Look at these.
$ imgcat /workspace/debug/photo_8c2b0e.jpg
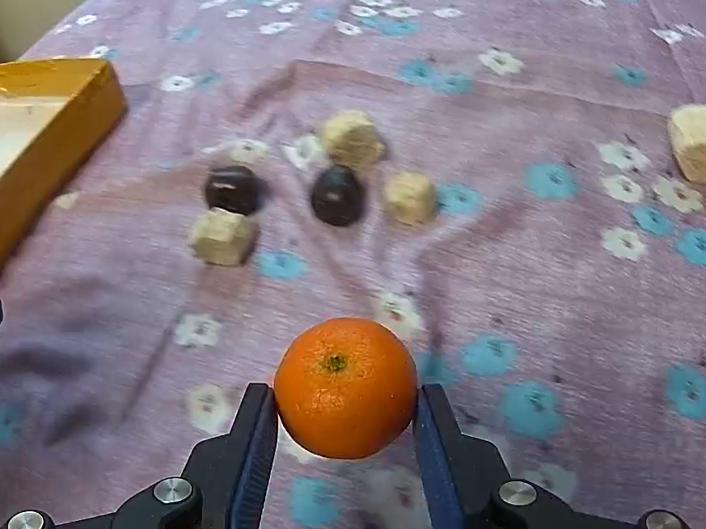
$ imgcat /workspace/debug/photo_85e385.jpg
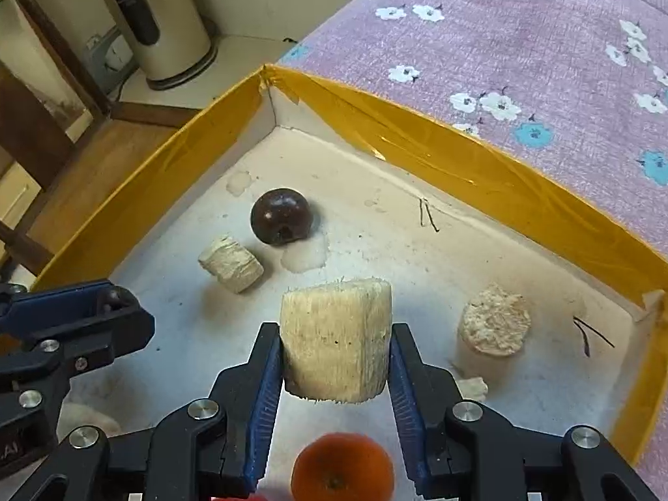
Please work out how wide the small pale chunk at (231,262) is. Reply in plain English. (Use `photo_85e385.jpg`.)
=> Looks like 2.4 centimetres.
